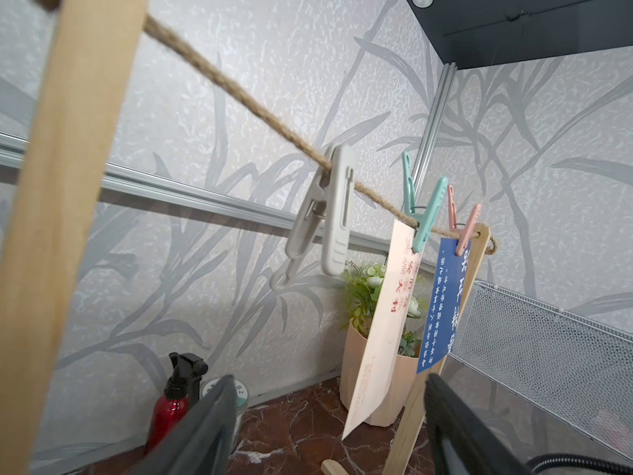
[INFO] the surface at column 501, row 270 depth (from camera): 26.4 in
[INFO] the surface at column 523, row 98 distance from viewpoint: 26.9 in
[INFO] the surface at column 206, row 379 depth from viewpoint: 21.3 in
[INFO] distance from camera to the surface at column 334, row 360: 32.1 in
[INFO] the surface at column 52, row 347 or the surface at column 237, row 281 in front: The surface at column 52, row 347
[INFO] est. distance the surface at column 206, row 379 to the surface at column 523, row 98: 39.3 in
[INFO] d(the surface at column 52, row 347, the surface at column 334, row 360): 32.5 in
[INFO] the surface at column 567, row 403 z-depth: 21.1 in
